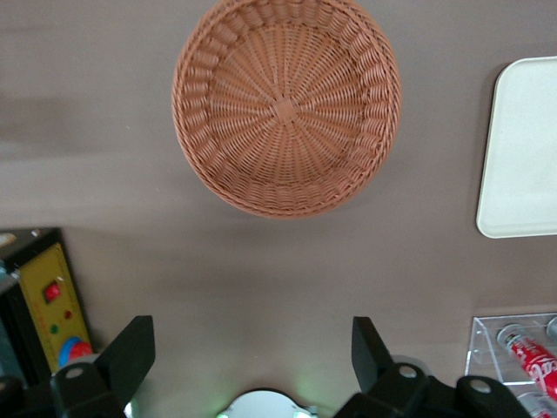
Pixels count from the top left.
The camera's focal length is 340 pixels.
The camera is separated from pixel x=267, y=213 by 48.2 centimeters.
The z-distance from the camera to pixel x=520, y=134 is 49.5 centimeters.
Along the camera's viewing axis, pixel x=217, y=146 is 48.7 centimeters out.
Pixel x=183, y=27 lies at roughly 44.9 centimeters from the camera.
